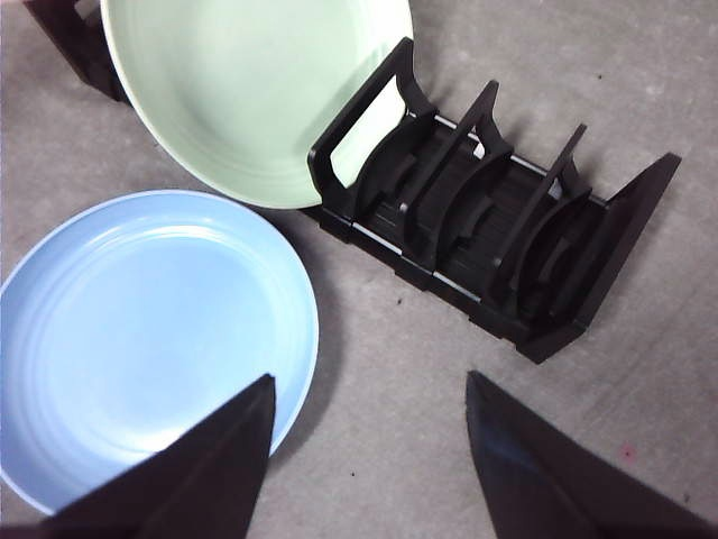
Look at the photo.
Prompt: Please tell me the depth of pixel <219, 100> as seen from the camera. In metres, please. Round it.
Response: Estimated at 0.30m.

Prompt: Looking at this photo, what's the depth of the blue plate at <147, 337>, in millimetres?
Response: The blue plate at <147, 337> sits about 316mm away.

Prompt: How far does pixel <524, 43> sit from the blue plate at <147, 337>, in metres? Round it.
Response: It's about 0.35m.

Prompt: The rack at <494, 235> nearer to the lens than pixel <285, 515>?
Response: no

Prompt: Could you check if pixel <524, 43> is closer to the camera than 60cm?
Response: yes

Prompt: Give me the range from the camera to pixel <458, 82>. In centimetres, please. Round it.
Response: Depth: 39cm.

